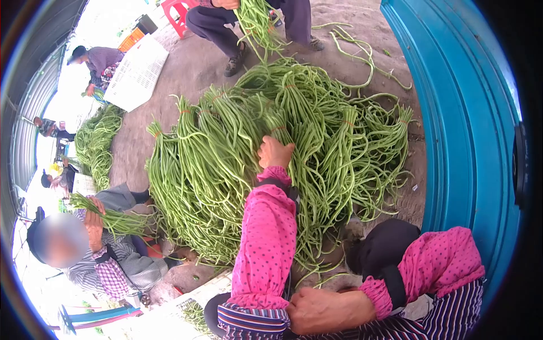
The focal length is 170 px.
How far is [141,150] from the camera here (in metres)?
1.064

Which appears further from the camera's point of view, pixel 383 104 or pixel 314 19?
pixel 314 19

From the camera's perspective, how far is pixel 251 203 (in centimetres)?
32.3

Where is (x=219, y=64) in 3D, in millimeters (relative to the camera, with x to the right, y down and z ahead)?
(-258, -624, 918)

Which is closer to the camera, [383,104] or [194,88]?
[383,104]

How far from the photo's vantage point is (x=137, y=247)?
0.707m

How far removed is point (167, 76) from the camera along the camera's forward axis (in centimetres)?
109.9

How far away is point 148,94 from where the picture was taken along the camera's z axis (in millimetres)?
1077

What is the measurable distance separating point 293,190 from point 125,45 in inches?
112.27

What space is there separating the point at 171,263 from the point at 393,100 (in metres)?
1.292

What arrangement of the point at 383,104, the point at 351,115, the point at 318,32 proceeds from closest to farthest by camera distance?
the point at 351,115
the point at 383,104
the point at 318,32

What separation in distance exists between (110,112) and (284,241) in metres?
1.934

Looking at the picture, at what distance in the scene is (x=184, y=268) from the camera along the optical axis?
0.746m

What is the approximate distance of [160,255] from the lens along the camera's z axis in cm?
81.6

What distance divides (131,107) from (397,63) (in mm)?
1934

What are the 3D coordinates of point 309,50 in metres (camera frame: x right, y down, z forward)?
(0.259, -0.616, 0.756)

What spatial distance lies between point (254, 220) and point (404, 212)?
0.641 metres

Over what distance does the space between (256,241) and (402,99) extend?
85.1 centimetres

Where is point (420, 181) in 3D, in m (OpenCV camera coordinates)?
(0.667, 0.064, 0.497)

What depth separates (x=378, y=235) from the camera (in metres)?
0.229

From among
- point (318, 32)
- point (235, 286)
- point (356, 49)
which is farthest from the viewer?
point (318, 32)

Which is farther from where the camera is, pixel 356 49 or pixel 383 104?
pixel 356 49

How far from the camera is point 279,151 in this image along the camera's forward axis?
41.3 centimetres
